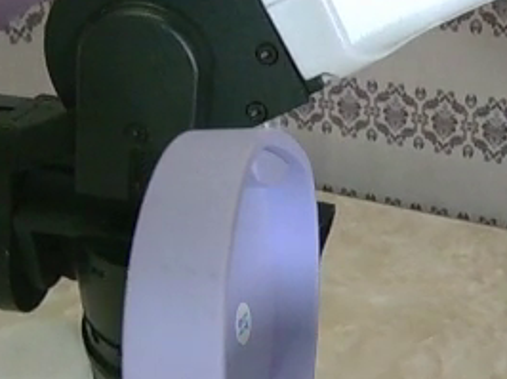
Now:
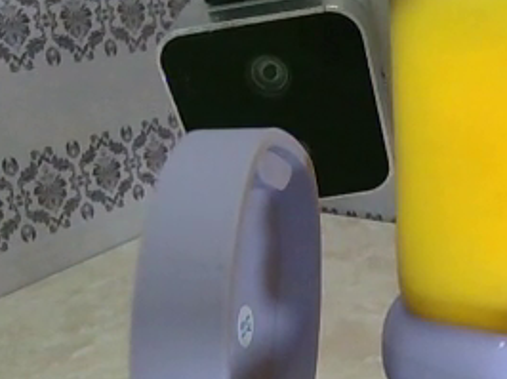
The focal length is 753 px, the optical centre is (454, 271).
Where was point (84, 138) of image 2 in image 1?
hidden
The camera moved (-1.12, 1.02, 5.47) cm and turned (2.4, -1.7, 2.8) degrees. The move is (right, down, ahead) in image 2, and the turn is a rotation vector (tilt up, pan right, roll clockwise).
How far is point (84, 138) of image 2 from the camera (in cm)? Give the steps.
Match in image 1: hidden, so can't triangulate
Estimated depth ≈ 64.4 cm
